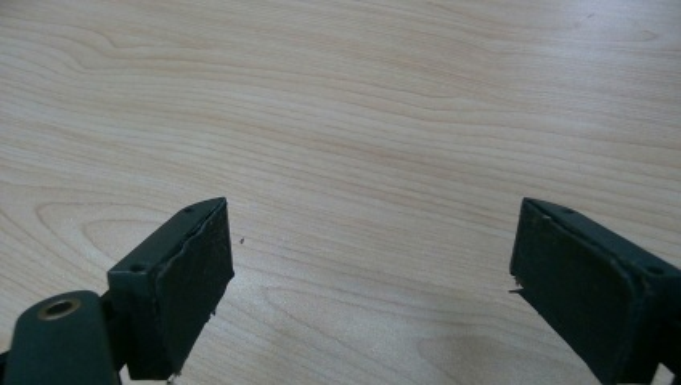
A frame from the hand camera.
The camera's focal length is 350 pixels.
Depth reading at pixel [281, 233]?
A. 41.6 centimetres
B. 24.6 centimetres
C. 70.4 centimetres
D. 14.5 centimetres
D.

Which of pixel [368, 356] and pixel [519, 180] is at the greater distance from the camera?
A. pixel [519, 180]
B. pixel [368, 356]
A.

ok so pixel [63, 169] and pixel [545, 315], which one is further away from the camera in this shot
A. pixel [545, 315]
B. pixel [63, 169]
B.

